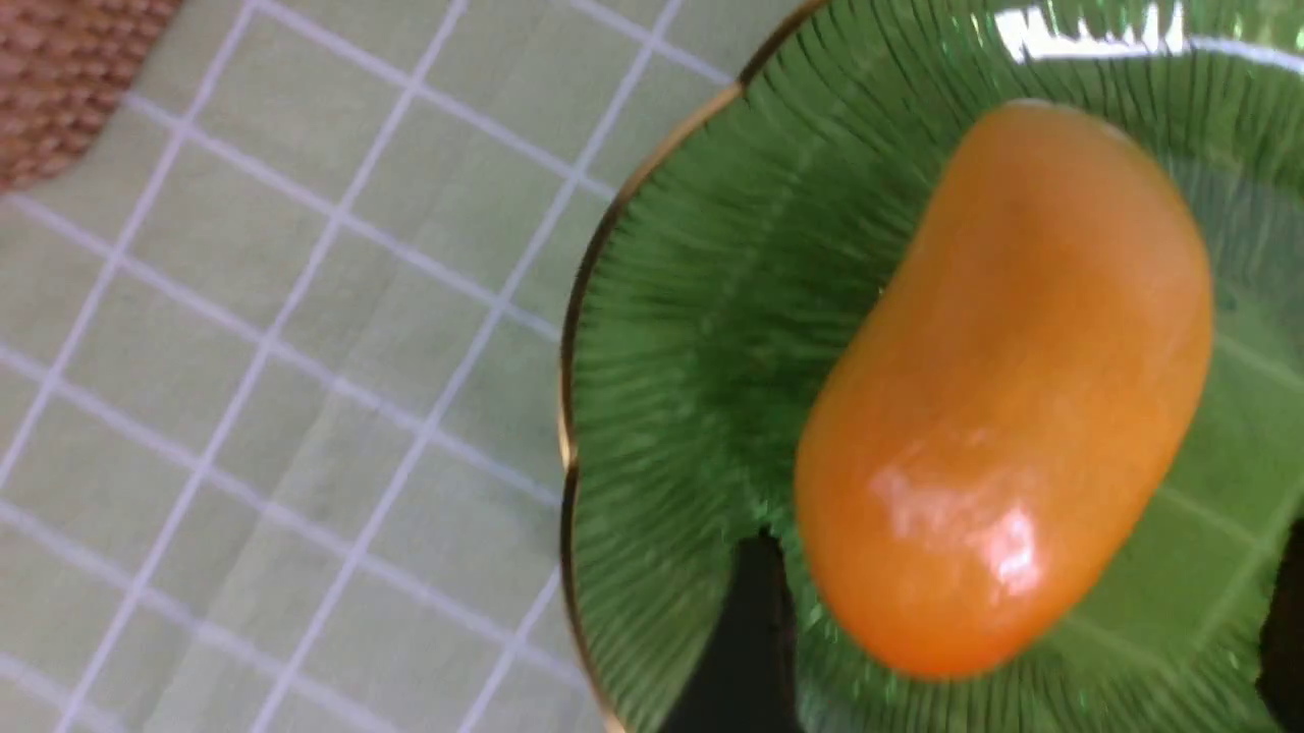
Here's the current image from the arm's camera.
Estimate the actual length of the mango.
~4.0 inches
Quick one: is the mango under 6 inches wide? Write 1 for yes and 0 for no.
1
What's the z-distance of the mango from the camera?
~6.0 inches
